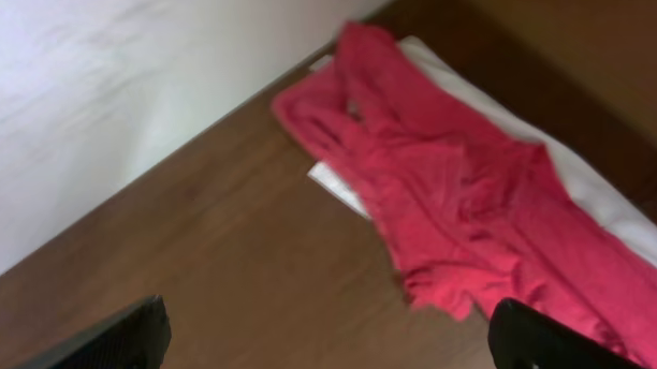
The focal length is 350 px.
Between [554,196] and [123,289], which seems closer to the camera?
[554,196]

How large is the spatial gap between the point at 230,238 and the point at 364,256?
0.168 metres

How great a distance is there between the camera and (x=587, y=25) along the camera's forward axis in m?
0.404

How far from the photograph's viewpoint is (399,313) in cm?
37.5

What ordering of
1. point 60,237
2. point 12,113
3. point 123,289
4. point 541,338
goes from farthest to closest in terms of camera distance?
1. point 60,237
2. point 123,289
3. point 12,113
4. point 541,338

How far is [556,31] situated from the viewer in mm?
443

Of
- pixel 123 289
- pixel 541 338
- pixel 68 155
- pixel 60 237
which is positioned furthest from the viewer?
pixel 60 237

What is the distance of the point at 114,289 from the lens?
43.6 cm

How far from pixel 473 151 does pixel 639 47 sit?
0.675 ft

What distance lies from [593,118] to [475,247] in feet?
0.726

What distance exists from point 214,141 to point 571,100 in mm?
465

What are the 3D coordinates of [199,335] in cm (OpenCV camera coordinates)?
(-15.0, 17.5, 40.0)

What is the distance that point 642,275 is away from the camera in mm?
339

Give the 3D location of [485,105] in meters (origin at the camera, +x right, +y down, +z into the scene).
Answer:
(0.191, -0.096, 0.421)

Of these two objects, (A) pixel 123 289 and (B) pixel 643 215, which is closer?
(B) pixel 643 215

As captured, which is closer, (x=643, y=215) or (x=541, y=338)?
(x=541, y=338)

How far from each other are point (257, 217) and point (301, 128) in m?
0.127

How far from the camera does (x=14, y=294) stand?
17.94 inches

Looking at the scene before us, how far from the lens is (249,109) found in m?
0.495

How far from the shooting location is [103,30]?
1.068ft

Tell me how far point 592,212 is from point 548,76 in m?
0.183

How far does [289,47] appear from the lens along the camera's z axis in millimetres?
481

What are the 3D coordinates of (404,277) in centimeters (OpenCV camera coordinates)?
(8.4, 10.3, 38.5)
